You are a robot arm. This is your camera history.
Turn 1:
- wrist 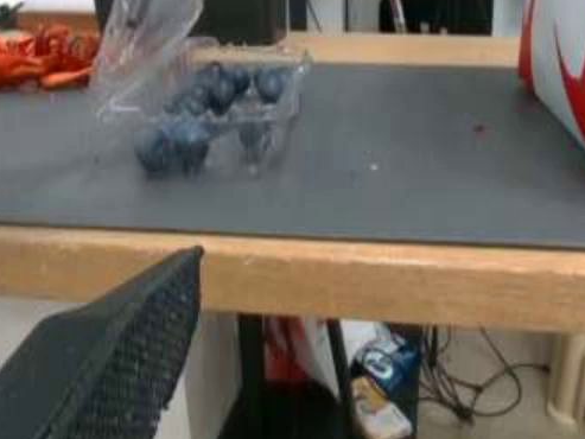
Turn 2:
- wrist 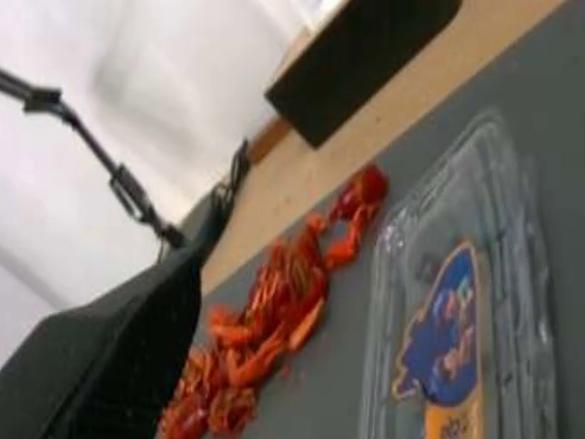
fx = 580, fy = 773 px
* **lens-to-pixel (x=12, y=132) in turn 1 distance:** 16.4in
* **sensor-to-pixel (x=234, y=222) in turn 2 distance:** 32.0in
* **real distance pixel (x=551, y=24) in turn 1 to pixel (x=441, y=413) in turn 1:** 45.2in
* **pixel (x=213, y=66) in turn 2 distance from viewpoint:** 32.6in
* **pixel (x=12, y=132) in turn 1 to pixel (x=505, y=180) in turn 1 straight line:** 12.6in
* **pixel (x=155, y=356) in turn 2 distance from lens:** 4.0in
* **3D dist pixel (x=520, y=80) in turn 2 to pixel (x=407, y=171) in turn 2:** 4.2in
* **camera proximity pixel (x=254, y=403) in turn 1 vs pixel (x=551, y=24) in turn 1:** pixel (x=551, y=24) in turn 1
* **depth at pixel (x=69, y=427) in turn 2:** 3.1in
